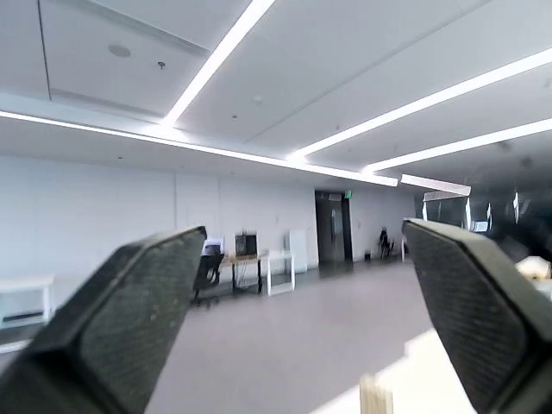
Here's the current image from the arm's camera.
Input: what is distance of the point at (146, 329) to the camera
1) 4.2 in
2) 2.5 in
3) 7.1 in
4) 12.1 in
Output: 2
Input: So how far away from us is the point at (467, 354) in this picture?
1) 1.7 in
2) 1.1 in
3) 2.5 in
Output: 3
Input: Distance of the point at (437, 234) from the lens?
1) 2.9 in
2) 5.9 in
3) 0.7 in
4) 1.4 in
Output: 1
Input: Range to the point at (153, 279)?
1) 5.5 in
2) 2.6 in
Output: 2
